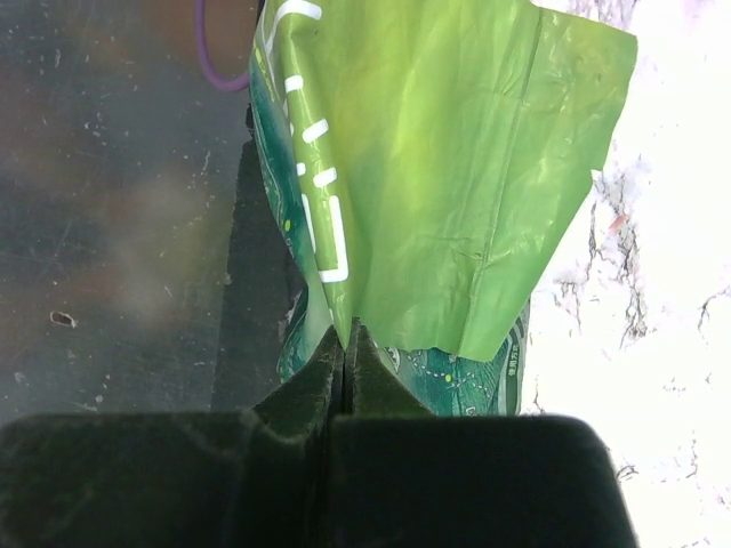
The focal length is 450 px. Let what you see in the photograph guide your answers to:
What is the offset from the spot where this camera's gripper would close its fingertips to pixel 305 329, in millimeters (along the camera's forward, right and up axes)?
(20, -18, 0)

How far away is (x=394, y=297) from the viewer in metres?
0.159

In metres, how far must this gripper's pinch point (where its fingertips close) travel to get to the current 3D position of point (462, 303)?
0.044

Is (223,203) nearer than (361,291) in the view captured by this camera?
No

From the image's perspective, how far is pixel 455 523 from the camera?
0.096ft

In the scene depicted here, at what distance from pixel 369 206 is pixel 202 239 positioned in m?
0.217

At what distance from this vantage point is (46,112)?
0.348 meters

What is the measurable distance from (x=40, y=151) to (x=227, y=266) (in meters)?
0.185

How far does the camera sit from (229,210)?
0.320 meters

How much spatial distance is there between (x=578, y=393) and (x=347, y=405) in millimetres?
245

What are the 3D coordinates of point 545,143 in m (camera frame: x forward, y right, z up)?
(0.154, 0.061, 0.046)

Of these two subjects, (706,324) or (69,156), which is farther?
(69,156)

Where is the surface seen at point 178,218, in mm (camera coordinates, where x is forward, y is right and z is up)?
(328, -140, 42)

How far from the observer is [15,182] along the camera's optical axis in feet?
1.169

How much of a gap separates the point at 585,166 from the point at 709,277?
0.554 feet

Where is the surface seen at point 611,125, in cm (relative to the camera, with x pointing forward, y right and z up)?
(15.5, 8.5, 5.3)

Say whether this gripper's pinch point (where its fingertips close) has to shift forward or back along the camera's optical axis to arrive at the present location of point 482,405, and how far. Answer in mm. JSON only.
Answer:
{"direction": "forward", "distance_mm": 33}

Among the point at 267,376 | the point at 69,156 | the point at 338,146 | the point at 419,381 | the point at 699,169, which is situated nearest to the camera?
the point at 338,146

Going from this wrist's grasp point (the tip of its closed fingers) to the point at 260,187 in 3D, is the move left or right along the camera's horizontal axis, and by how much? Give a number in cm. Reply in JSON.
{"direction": "left", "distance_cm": 6.9}

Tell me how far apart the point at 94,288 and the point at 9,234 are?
0.295ft

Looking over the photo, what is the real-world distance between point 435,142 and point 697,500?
28.1cm

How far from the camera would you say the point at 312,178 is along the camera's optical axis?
11.7 centimetres

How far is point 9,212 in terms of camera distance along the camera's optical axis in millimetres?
358

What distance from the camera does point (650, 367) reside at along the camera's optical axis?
272 millimetres

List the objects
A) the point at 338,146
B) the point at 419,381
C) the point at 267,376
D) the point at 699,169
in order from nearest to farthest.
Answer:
the point at 338,146
the point at 419,381
the point at 699,169
the point at 267,376

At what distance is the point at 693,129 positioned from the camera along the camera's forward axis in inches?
10.29

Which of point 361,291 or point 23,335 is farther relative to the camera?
point 23,335
